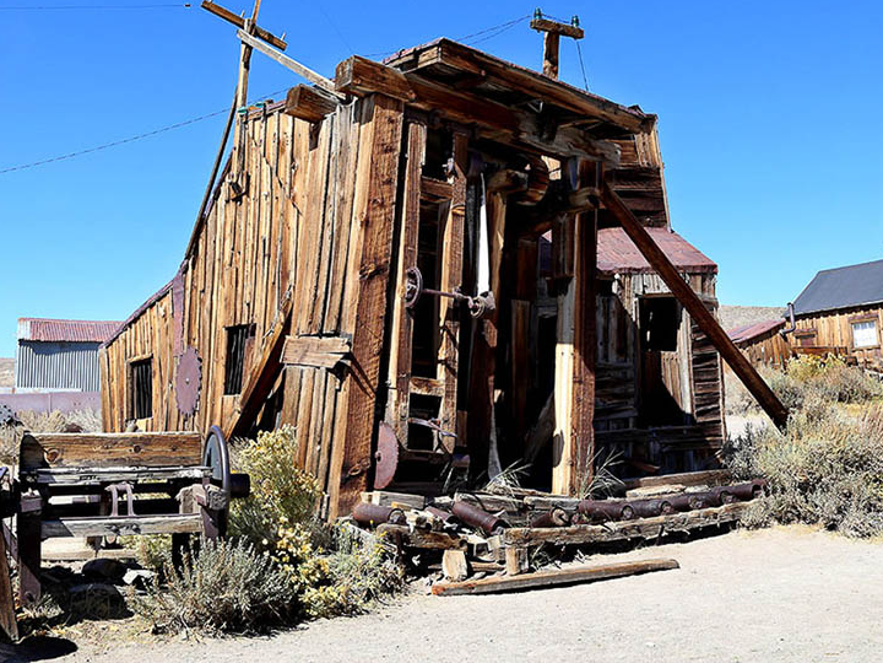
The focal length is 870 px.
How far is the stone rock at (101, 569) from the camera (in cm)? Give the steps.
Edges: (81, 567), (125, 573)
True span ~ 34.4 cm
Span in the image = sqrt((125 - 81)**2 + (573 - 567)**2) = 44 px
Distance = focal length * true span / span in the image = 870 * 34.4 / 44 = 680.2 cm
